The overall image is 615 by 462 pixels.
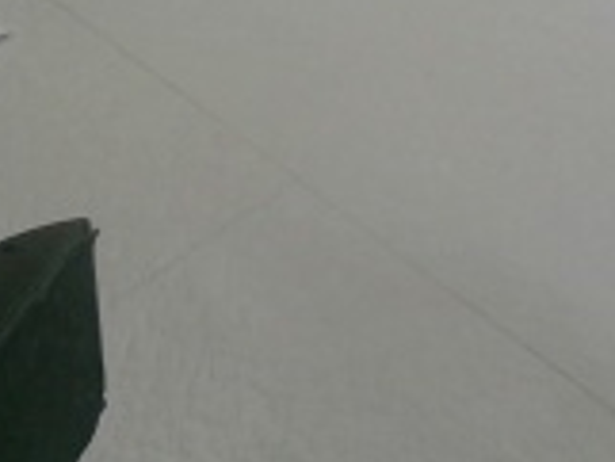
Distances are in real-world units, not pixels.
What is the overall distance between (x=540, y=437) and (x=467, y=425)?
15 millimetres

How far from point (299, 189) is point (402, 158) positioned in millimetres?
30

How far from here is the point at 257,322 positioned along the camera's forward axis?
0.579ft

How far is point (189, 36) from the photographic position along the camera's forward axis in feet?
0.795

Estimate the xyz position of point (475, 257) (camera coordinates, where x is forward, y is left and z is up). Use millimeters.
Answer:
(194, -39, -6)

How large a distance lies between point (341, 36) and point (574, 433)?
137mm

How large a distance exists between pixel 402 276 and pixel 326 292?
1.8cm

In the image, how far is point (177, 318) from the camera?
0.575ft

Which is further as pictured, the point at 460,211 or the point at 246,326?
the point at 460,211

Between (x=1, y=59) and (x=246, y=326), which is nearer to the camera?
(x=246, y=326)

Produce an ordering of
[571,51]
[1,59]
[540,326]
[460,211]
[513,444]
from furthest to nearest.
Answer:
[571,51] → [1,59] → [460,211] → [540,326] → [513,444]

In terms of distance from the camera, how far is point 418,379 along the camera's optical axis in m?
0.170

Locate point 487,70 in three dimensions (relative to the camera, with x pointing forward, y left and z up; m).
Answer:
(0.243, -0.053, 0.047)

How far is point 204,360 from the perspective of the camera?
16.9cm

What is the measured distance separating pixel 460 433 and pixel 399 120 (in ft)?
0.308

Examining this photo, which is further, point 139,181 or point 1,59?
point 1,59

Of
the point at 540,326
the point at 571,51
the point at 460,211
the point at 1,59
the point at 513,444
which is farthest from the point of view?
the point at 571,51

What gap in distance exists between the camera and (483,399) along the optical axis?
6.61 inches

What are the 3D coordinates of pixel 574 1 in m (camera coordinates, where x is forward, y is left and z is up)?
(0.274, -0.089, 0.076)

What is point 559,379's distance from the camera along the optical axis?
0.566ft

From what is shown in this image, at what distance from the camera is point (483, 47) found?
251mm

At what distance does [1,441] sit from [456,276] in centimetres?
13.2

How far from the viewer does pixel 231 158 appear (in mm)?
209
